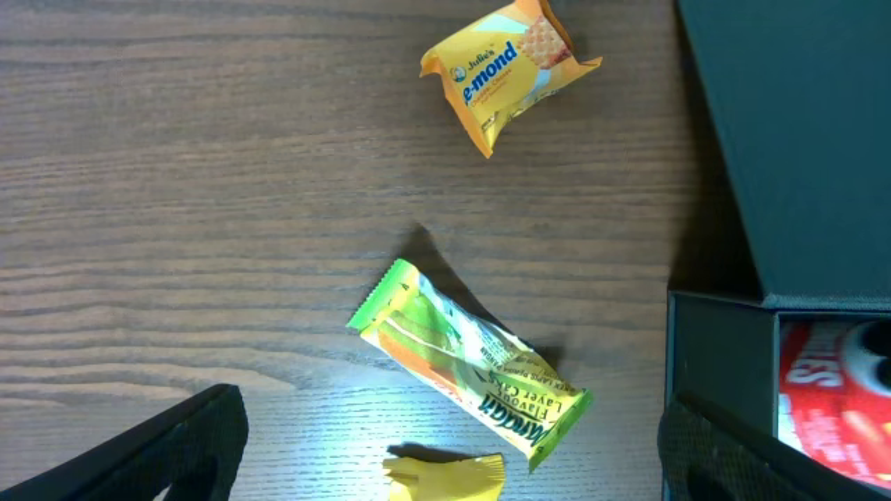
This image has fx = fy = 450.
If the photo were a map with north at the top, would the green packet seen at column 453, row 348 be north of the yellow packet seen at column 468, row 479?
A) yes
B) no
A
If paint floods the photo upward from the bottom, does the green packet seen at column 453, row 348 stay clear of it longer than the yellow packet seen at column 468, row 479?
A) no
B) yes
B
